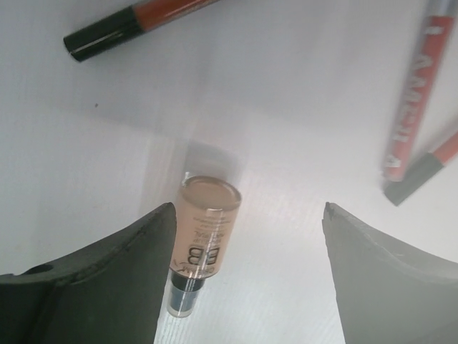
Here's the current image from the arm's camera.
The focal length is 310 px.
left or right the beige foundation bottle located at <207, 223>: left
